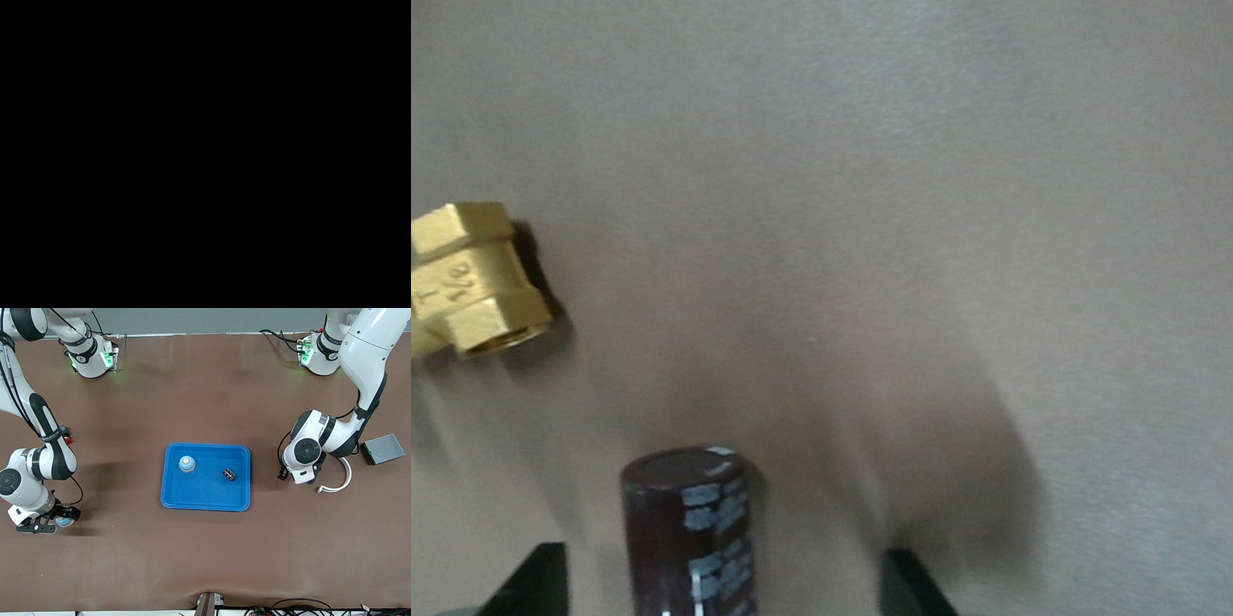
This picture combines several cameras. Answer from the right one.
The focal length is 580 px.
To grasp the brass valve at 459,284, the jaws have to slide left.
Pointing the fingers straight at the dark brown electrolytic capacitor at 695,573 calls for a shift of 0.2 inches left and 0.7 inches up.
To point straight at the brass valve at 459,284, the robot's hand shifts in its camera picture up.
